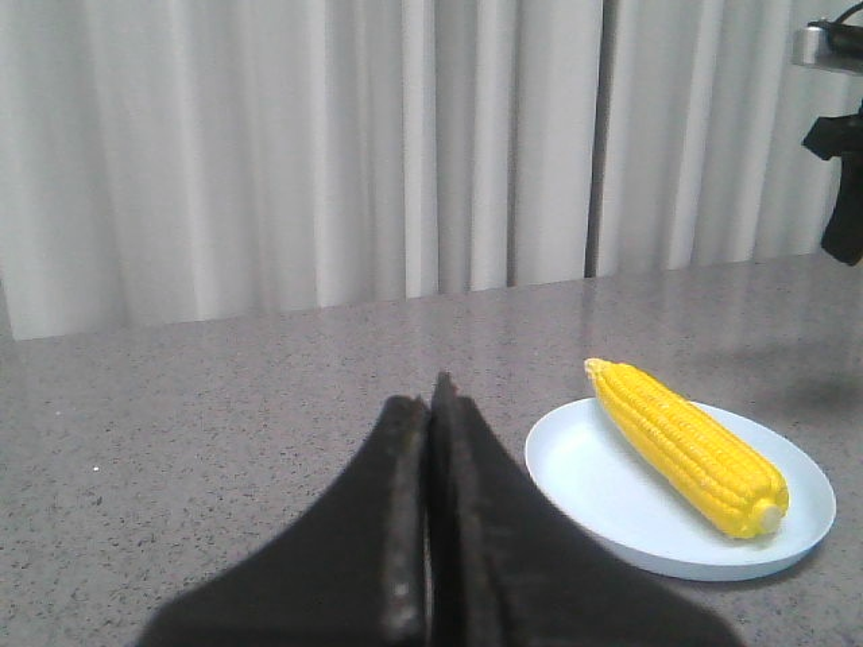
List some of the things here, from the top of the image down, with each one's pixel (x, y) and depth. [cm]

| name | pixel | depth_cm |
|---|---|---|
| white plate | [575, 454] | 46.3 |
| yellow corn cob | [738, 489] | 37.2 |

